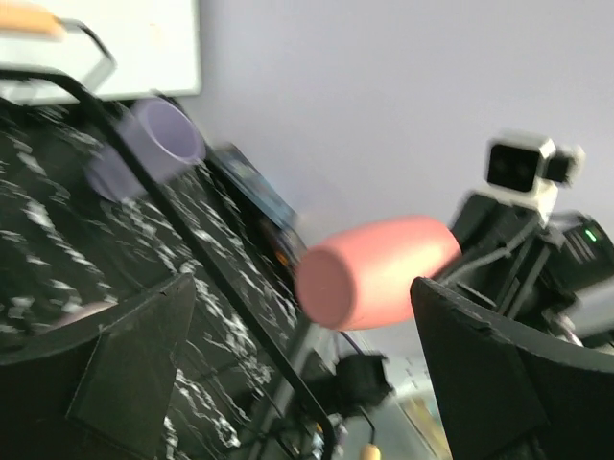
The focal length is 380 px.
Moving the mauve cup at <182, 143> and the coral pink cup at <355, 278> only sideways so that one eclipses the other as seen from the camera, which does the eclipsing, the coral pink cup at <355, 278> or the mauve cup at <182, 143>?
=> the coral pink cup
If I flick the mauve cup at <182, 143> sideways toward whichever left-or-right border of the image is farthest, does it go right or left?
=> right
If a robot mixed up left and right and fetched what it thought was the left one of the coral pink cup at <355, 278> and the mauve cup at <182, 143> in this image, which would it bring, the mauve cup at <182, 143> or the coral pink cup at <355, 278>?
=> the coral pink cup
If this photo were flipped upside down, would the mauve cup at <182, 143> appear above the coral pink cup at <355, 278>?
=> no
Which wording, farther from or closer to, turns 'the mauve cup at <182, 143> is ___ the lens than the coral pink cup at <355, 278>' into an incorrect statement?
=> closer to
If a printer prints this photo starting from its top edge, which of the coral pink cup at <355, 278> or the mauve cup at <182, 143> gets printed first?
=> the mauve cup
